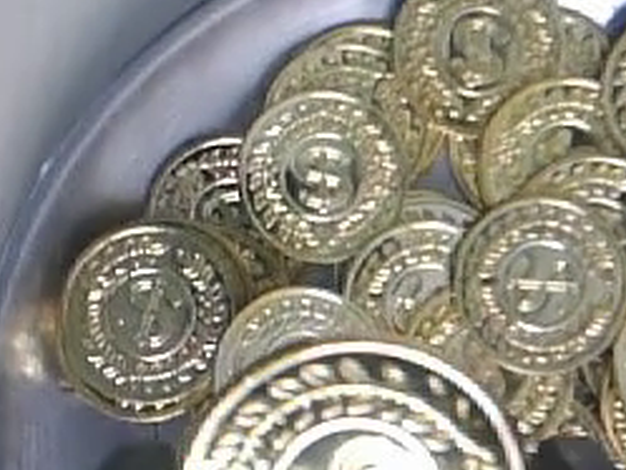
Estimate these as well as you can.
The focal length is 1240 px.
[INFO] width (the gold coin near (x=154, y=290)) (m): 0.031
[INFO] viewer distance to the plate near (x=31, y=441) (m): 0.243
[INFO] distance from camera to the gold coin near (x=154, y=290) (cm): 24.1
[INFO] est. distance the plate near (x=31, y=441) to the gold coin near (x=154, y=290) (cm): 3.8
